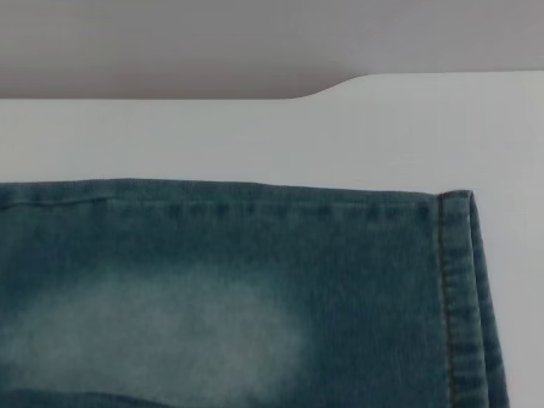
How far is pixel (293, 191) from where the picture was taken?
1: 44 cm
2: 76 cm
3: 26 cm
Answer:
1
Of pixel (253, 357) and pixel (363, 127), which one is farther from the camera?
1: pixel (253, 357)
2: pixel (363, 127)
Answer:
2
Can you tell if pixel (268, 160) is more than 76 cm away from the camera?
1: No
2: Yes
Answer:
1
